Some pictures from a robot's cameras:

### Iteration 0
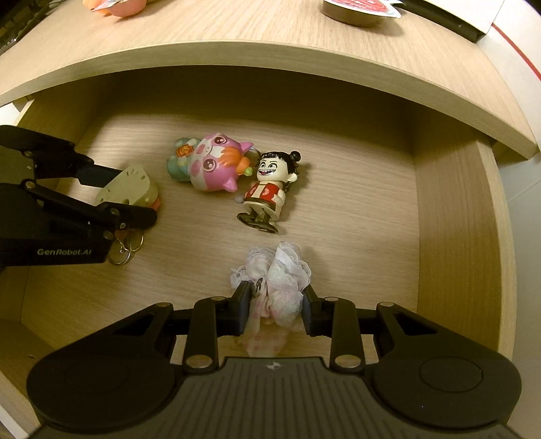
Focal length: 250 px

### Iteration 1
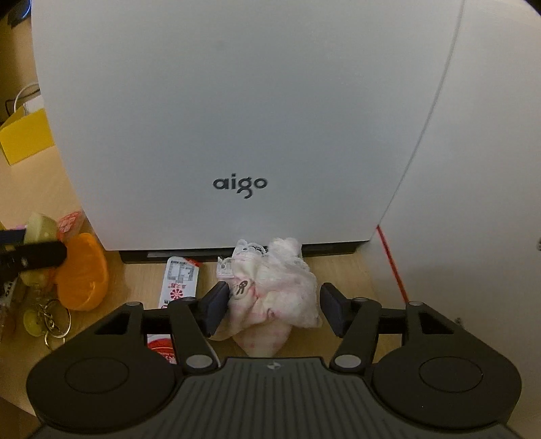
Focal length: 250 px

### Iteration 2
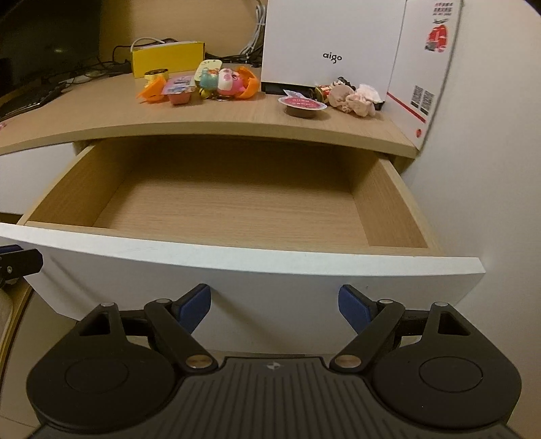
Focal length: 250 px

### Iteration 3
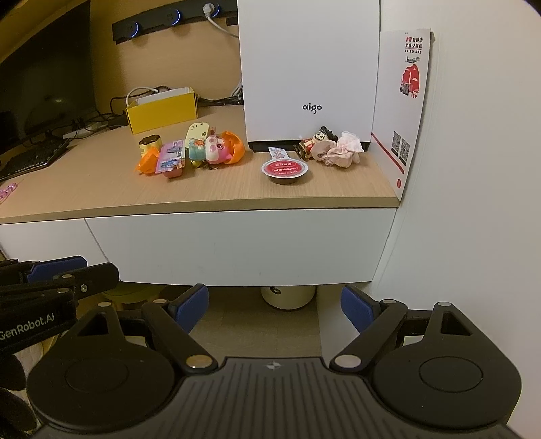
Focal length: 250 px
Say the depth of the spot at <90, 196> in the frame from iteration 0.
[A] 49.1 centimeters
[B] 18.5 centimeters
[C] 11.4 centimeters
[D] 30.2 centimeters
B
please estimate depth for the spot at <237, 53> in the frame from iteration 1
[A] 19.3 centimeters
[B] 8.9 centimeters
B
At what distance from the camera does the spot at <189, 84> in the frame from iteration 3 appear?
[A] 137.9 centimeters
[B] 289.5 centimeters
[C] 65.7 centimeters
C
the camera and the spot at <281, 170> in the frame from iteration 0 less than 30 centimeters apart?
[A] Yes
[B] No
A
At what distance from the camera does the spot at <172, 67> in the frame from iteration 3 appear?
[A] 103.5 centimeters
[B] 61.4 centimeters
B
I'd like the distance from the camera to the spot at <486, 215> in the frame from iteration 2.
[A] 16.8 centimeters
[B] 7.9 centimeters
A
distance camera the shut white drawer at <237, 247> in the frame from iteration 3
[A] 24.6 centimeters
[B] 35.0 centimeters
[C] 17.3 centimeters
B
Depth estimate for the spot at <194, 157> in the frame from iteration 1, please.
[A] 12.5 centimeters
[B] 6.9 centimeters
A
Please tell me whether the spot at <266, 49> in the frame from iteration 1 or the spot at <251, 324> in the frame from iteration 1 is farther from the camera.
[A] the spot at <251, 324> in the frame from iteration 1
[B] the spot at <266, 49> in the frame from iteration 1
A
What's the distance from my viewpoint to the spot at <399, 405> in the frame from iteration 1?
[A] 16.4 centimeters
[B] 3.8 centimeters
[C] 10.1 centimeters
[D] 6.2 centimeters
B
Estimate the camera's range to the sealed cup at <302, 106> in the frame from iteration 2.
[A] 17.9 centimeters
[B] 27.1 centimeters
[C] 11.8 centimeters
B
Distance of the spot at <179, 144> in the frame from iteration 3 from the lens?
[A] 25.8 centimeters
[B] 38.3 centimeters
B
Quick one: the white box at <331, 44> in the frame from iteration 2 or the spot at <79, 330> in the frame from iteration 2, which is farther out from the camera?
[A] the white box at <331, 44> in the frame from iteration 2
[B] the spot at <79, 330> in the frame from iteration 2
A
